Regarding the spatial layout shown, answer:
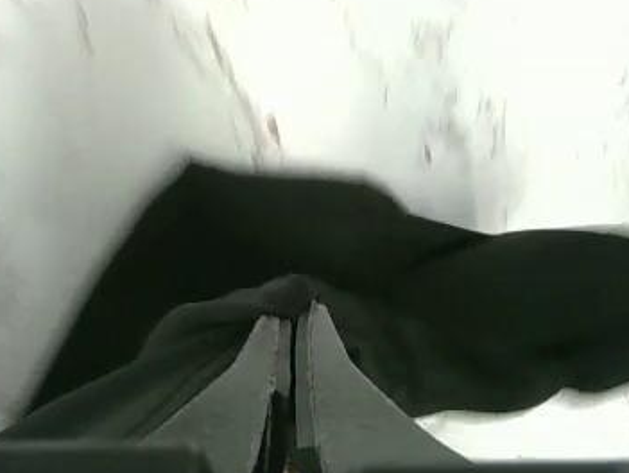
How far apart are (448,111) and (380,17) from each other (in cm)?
8.8

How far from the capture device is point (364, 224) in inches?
18.18

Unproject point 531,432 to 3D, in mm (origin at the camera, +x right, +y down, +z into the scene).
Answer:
(179, 162, 583)

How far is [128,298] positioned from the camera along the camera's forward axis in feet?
1.28

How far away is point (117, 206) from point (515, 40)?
0.35 meters

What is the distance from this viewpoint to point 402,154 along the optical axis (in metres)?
0.50

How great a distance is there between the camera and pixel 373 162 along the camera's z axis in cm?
48.6

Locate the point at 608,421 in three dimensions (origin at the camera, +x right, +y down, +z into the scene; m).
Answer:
(0.267, 0.168, 0.639)

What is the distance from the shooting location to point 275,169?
0.44 m

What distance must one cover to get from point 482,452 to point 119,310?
1.047ft

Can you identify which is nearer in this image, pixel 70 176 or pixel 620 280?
pixel 620 280

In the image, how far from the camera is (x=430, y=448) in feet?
0.26

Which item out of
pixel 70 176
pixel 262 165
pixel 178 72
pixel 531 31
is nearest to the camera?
pixel 70 176

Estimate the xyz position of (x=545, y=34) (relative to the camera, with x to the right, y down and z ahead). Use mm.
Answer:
(190, -166, 579)

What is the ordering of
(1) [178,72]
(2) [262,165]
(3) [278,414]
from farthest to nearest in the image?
(2) [262,165] > (1) [178,72] > (3) [278,414]

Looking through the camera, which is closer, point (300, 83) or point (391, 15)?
point (300, 83)

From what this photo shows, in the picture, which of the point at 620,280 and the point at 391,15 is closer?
the point at 620,280

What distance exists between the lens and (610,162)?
629 mm

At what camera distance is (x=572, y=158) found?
60.1 centimetres

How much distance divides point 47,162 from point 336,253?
0.18 metres

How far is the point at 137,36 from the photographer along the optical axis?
393 mm

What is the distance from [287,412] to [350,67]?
406 millimetres
